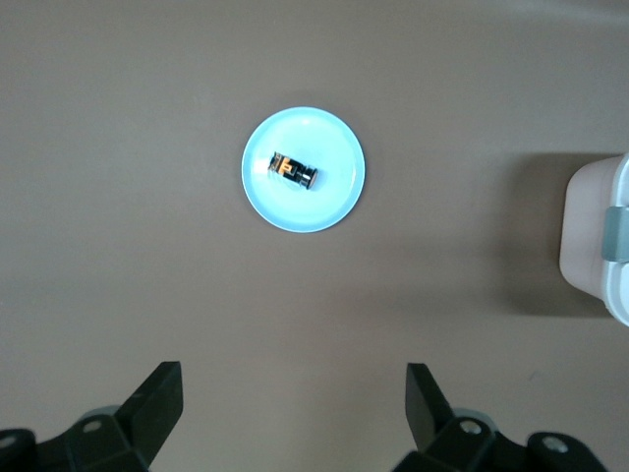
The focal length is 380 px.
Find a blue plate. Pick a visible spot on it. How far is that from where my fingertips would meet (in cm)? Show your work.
Where the fingertips would meet: at (293, 384), depth: about 16.4 cm
Blue plate: at (309, 135), depth: about 57.9 cm
Forward = object depth - fingertip depth = 57.9 - 16.4 = 41.5 cm
Right of the fingertips: about -0.3 cm
Down from the fingertips: about -22.2 cm
Straight-line distance = sqrt(forward^2 + right^2 + down^2) = sqrt(41.5^2 + (-0.3)^2 + (-22.2)^2) = 47.1 cm
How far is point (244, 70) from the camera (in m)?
0.576
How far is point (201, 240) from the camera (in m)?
0.606
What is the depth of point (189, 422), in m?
0.640
